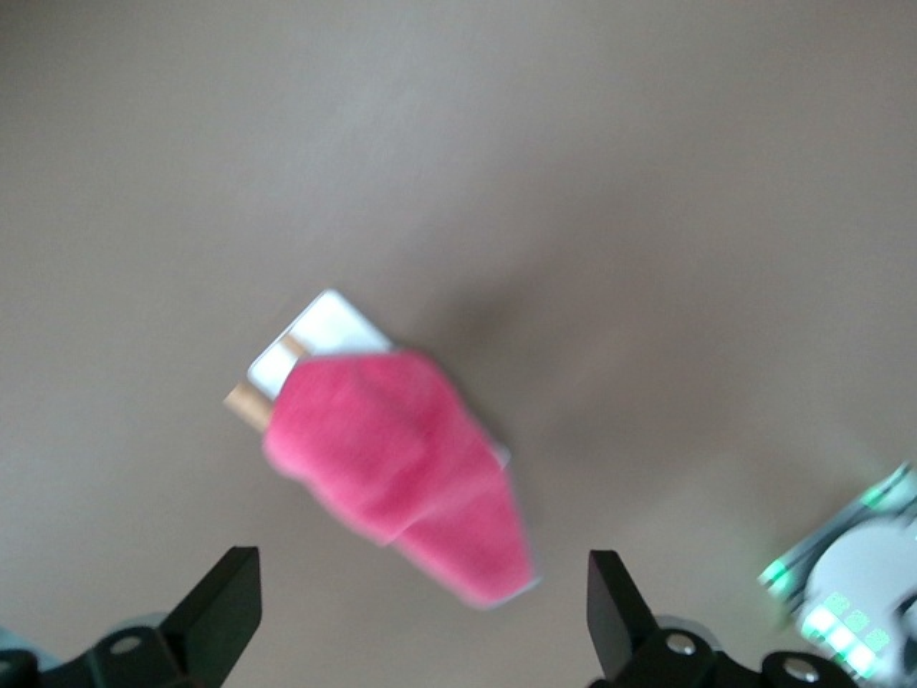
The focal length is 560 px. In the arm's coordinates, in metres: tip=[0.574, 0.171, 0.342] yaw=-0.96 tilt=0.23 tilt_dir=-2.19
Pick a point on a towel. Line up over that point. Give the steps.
Towel: at (403, 465)
Where the gripper would land: (418, 304)
Gap right in the picture ≈ -0.016 m
Gap up in the picture ≈ -0.091 m
Picture right, in the arm's axes = (cos(yaw), sin(yaw)) = (cos(-0.96), sin(-0.96)) = (0.574, -0.819)
Picture up, in the arm's axes = (-sin(yaw), cos(yaw)) = (0.819, 0.574)
Move = gap right * picture right + gap up * picture up = -0.016 * (0.574, -0.819) + (-0.091) * (0.819, 0.574) = (-0.084, -0.039) m
New position = tip + move = (0.574, 0.171) + (-0.084, -0.039) = (0.490, 0.132) m
Distance to move = sqrt((-0.084)^2 + (-0.039)^2) = 0.093 m
Lined up before the move (within 0.02 m)? 0.093 >= 0.02, so no
